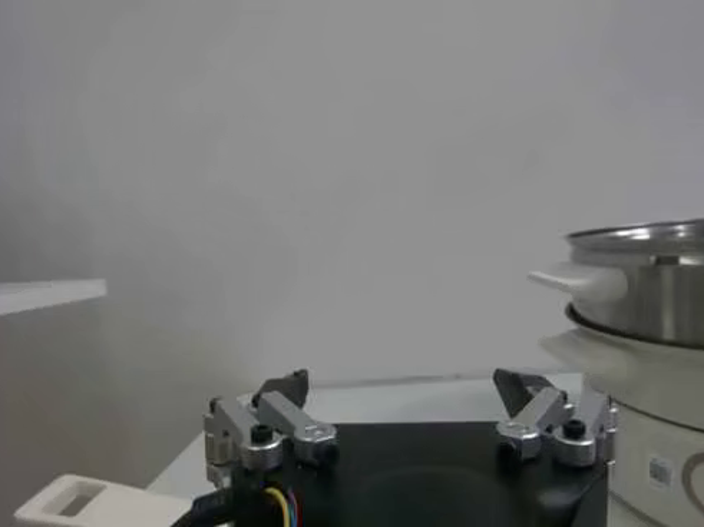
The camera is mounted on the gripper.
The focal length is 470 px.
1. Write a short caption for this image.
Robot gripper beside a stacked cooking appliance
2. More than 1000 mm between the camera and the spot at 308,78?
no
3. Estimate how far from the lens the point at 658,471 is.
around 311 mm
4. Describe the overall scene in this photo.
A black gripper with two metallic jaws reaches in from the bottom of the frame toward a white surface against a plain grey wall. On the right is a stacked, pale cooking appliance with a steel section and a lid with a shiny rim. A white edge like a shelf juts in at the left, and a white piece with a slot in it sits at the lower left.
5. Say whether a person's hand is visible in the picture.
No, none is visible.
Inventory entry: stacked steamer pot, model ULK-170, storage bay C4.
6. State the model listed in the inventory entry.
The listed model is ULK-170.
